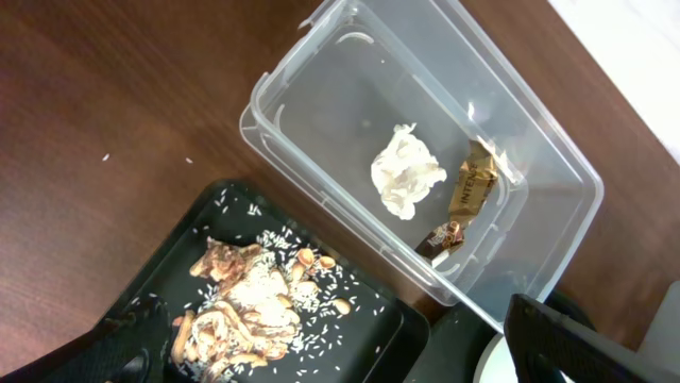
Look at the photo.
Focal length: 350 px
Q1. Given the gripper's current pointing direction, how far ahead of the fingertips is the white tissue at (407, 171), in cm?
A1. 25.0

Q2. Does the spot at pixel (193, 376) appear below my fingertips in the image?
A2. yes

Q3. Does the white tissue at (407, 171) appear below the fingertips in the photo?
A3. no

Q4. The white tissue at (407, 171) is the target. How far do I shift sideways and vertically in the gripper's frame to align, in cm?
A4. right by 6.7; down by 6.2

